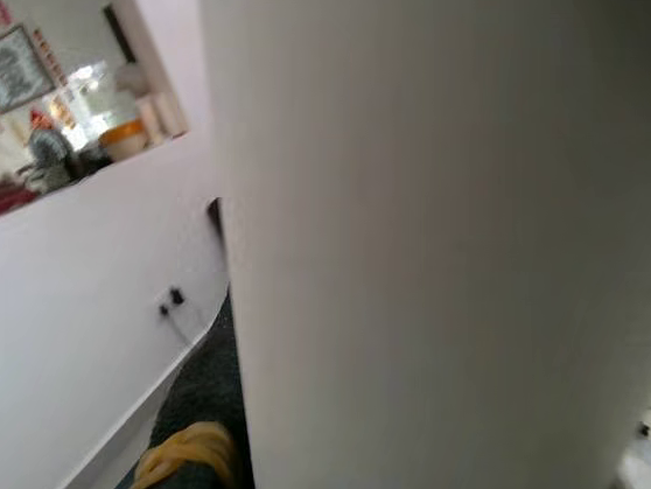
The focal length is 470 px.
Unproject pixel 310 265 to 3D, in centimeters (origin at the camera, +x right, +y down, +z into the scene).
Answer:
(-0.2, 0.2, 5.3)

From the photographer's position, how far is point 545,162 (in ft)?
0.154

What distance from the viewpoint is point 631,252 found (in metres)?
0.049

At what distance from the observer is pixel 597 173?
4.7cm

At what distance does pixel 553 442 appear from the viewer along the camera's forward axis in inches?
2.28

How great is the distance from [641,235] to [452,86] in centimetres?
2.5

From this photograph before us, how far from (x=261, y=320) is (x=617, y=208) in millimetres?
42

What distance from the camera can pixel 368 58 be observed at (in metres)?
0.046

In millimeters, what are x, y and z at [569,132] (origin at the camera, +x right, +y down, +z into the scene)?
(24, -11, 46)

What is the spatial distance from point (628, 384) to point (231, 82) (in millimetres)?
58

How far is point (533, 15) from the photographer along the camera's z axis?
1.77 inches

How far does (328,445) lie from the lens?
61 millimetres

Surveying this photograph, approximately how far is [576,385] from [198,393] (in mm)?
51

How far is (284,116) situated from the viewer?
0.050m

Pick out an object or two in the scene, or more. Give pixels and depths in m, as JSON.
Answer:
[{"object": "tube", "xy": [443, 242], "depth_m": 0.048}]
